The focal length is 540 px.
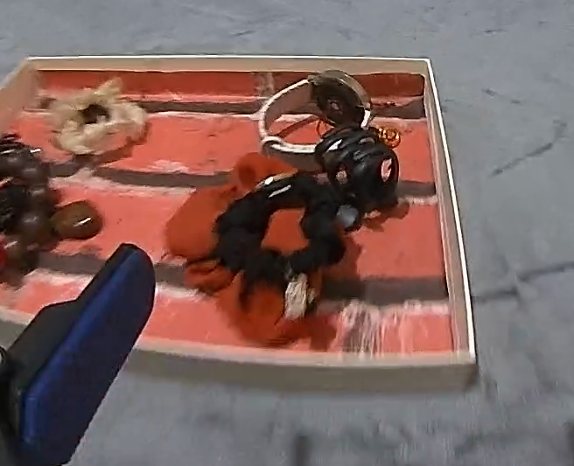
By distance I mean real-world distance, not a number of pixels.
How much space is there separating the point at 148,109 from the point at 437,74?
23.0 centimetres

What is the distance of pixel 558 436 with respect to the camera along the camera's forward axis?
0.652 feet

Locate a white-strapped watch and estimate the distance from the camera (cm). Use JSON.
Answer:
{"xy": [312, 102], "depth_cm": 37.0}

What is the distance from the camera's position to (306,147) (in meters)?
0.318

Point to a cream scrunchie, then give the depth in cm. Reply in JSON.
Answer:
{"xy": [96, 112], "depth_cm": 37.3}

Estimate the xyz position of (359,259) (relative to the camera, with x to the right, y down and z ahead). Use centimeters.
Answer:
(3.7, 1.4, 28.3)

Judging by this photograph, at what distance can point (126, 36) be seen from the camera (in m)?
0.492

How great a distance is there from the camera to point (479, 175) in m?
0.321

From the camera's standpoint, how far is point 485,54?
0.423 meters

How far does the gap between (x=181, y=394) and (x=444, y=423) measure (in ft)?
0.371

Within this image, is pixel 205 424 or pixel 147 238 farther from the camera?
pixel 147 238

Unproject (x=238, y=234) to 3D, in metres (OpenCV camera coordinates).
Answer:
(-0.022, 0.001, 0.249)

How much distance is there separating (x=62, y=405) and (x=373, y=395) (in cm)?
16.5

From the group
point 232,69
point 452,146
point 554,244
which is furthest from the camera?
point 232,69

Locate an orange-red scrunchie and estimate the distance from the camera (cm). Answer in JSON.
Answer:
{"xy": [205, 220], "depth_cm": 25.9}

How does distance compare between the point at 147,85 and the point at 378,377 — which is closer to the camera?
the point at 378,377

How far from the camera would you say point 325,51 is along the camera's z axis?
1.443 feet

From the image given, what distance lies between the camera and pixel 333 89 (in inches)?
13.39

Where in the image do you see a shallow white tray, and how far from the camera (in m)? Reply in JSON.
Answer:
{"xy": [415, 240], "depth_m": 0.288}

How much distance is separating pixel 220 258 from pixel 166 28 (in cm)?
33.0

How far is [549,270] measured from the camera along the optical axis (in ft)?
0.858
